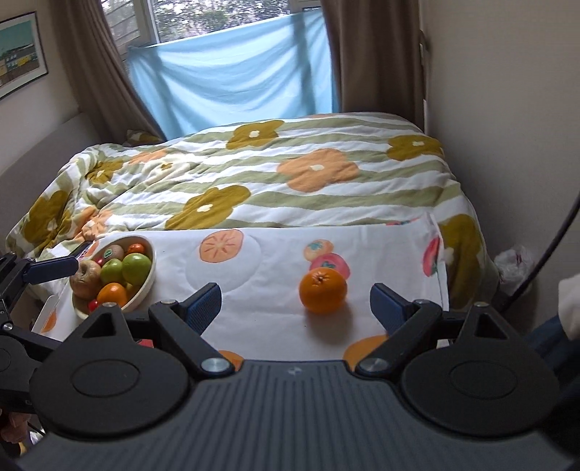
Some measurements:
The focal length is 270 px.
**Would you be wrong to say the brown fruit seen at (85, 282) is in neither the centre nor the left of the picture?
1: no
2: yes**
2

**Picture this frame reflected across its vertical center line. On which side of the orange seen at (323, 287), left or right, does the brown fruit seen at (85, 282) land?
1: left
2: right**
2

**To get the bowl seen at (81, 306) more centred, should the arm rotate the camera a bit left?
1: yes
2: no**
1

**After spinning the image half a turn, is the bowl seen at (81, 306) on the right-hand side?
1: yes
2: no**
1

